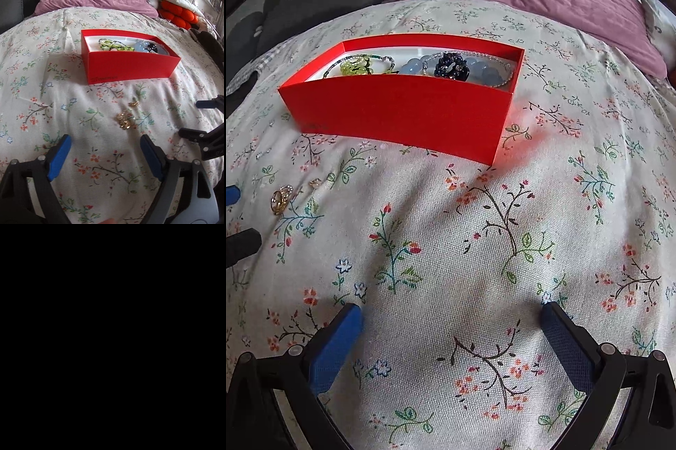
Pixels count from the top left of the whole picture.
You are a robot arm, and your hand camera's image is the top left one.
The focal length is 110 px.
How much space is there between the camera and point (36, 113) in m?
0.114

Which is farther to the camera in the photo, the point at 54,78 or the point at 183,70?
the point at 183,70

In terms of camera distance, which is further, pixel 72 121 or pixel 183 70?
pixel 183 70

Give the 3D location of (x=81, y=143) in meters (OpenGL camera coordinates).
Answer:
(-0.035, -0.037, -0.117)

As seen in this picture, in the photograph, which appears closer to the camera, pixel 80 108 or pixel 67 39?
pixel 80 108

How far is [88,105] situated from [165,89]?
5.75 inches

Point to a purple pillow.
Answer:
(96, 5)

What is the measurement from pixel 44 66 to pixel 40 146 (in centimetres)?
13.7

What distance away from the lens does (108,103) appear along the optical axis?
0.147m

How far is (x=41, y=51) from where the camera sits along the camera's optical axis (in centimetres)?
16.9

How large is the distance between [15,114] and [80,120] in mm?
102

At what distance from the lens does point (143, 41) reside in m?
0.179

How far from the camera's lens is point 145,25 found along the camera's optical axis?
0.321 m

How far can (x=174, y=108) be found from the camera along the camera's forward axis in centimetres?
16.7

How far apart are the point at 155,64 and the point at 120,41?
81 millimetres

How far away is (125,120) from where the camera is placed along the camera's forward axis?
0.461ft

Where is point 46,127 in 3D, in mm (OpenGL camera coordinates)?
(-80, -20, -113)

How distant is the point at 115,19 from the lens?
0.951ft

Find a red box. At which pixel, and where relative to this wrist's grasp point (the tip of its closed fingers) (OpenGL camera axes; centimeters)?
(131, 68), offset (4.0, 9.7, -2.1)
